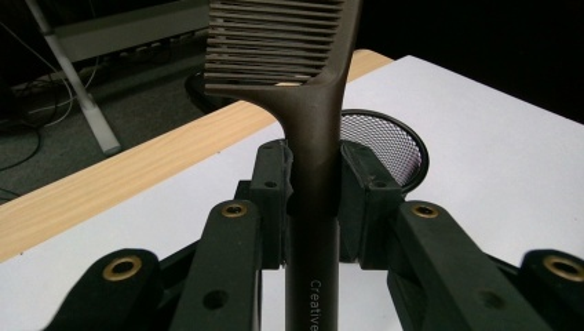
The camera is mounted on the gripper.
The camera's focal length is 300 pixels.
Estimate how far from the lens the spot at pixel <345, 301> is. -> 9.2 in
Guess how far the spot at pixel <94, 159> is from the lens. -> 49.4 in
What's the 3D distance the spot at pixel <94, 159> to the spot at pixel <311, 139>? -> 56.4 in
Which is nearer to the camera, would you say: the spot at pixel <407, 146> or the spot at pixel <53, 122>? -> The spot at pixel <407, 146>
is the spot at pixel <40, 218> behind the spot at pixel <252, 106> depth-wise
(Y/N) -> N
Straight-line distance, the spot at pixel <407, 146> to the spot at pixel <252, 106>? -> 10.6 in
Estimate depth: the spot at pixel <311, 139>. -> 3.8 in
